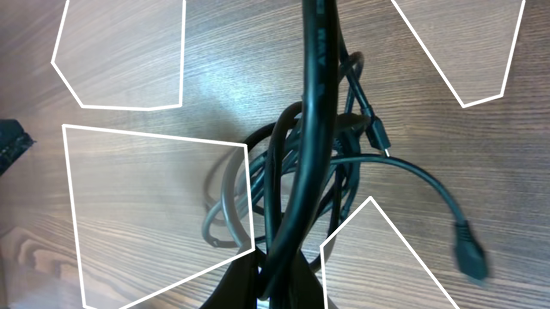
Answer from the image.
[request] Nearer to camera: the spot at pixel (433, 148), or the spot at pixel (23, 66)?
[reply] spot at pixel (433, 148)
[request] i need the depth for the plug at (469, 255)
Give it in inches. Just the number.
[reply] 9.3
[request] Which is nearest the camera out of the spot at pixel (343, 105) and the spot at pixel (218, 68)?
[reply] spot at pixel (343, 105)
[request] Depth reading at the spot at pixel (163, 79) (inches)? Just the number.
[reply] 15.9
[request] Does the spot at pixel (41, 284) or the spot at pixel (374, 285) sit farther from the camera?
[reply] spot at pixel (41, 284)
